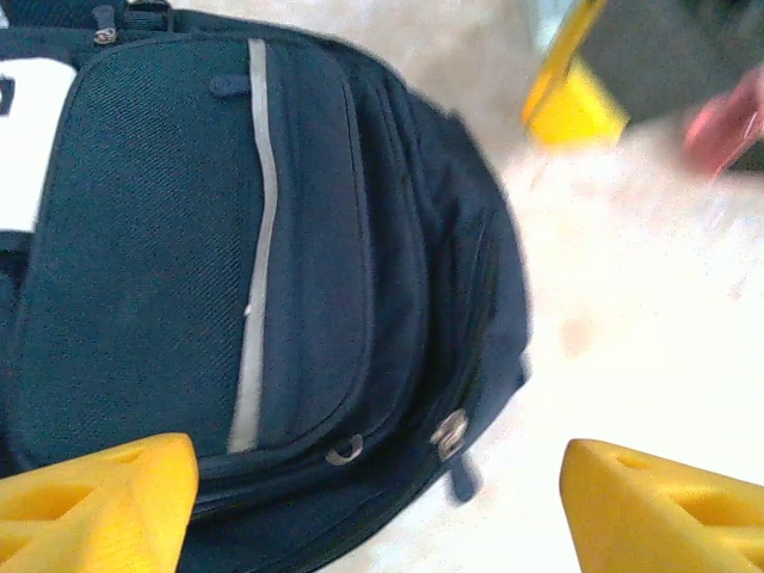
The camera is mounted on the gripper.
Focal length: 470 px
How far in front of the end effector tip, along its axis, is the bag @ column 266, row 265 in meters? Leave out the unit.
0.127
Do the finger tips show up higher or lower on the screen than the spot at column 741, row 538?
higher
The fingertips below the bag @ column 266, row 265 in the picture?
yes
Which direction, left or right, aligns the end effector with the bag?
left
